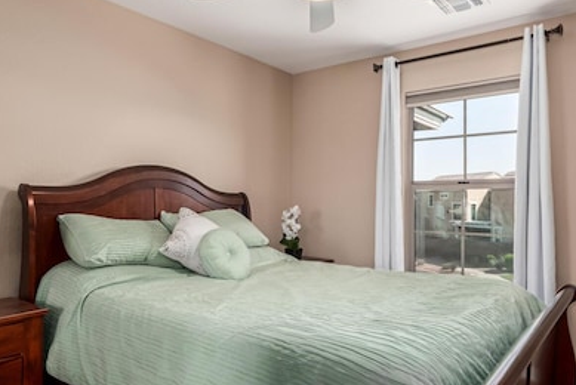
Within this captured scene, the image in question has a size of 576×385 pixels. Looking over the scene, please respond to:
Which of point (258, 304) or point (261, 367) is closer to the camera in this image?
point (261, 367)

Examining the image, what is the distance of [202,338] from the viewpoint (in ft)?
5.36

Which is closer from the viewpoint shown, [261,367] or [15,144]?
[261,367]

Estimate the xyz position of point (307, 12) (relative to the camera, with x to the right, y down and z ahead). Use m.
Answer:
(0.14, -1.28, 3.16)

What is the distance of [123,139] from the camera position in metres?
3.11

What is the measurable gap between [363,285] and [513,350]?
1028 mm

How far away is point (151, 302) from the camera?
1.95 metres

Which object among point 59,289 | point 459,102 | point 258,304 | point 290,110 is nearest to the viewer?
point 258,304

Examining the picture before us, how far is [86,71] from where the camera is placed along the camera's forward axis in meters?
2.91

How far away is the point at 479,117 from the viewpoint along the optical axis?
356cm

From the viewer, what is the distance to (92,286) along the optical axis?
2.21 meters

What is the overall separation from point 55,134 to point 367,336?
7.52 ft

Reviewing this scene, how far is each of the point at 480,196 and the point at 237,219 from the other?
1926 millimetres

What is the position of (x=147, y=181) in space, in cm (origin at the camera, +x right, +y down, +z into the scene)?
(-99, -8, 313)

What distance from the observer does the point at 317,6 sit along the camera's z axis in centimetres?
242

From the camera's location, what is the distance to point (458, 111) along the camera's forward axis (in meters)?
3.66

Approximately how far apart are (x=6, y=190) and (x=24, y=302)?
0.65 meters

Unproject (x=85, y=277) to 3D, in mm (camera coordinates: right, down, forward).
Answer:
(-1044, 438, 2304)

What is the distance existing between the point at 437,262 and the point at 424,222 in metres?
0.35

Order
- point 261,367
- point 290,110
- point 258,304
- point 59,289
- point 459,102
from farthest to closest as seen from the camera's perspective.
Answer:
point 290,110, point 459,102, point 59,289, point 258,304, point 261,367

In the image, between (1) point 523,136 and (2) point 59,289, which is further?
(1) point 523,136

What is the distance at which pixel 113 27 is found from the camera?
120 inches

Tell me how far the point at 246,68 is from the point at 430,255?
2342 millimetres
